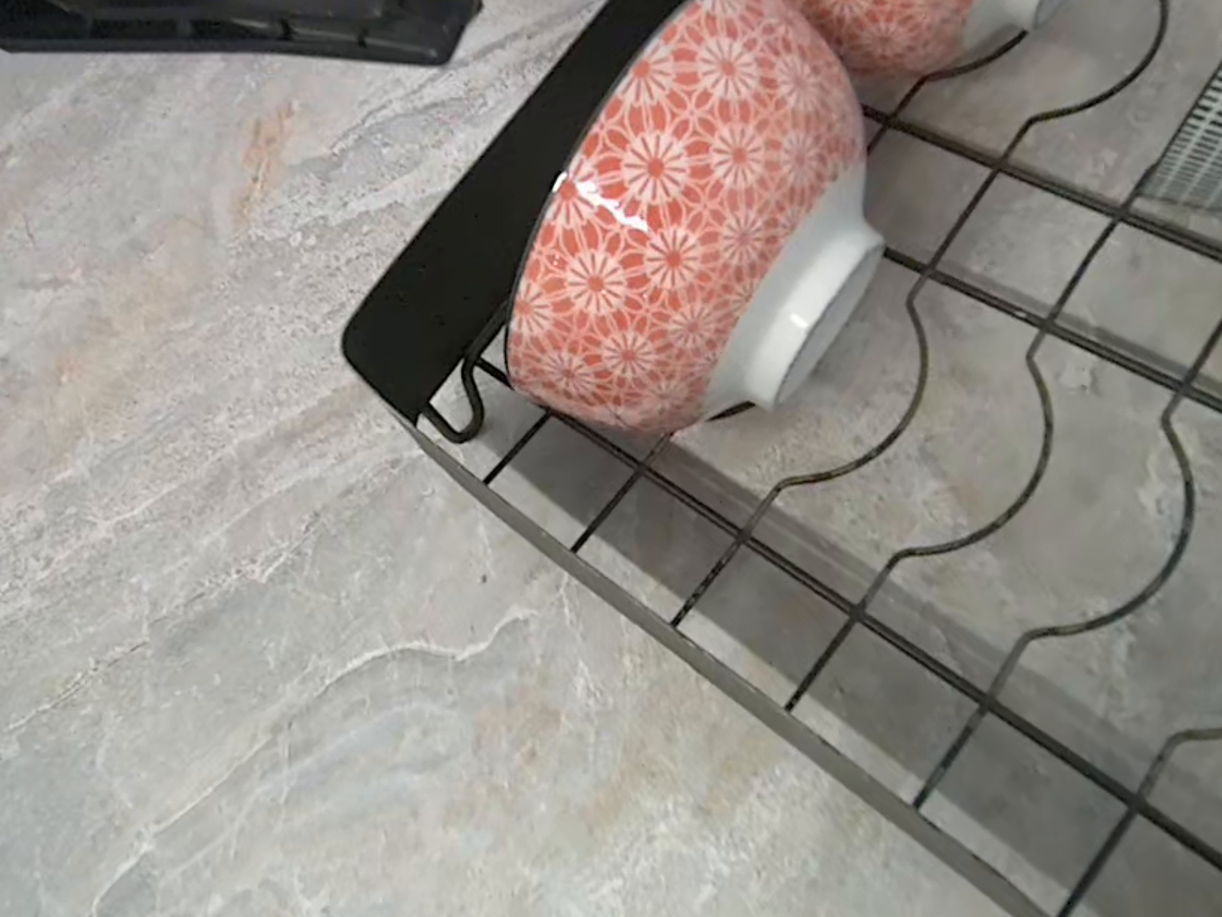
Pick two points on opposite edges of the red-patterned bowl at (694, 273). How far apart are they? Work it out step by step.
Real span ≈ 7.4 cm
Edge pixels: (579, 147), (856, 301)
Apparent span = sqrt((856 - 579)^2 + (301 - 147)^2) = 317 px
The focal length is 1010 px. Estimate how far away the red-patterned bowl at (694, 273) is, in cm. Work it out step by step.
Depth = focal length * real span / apparent span = 1010 * 7.4 / 317 = 23.6 cm
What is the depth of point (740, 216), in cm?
22.3
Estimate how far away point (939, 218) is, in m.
0.312
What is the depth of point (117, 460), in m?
0.381
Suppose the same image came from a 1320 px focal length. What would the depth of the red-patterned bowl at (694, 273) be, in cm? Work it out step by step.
Depth = focal length * real span / apparent span = 1320 * 7.4 / 317 = 30.8 cm
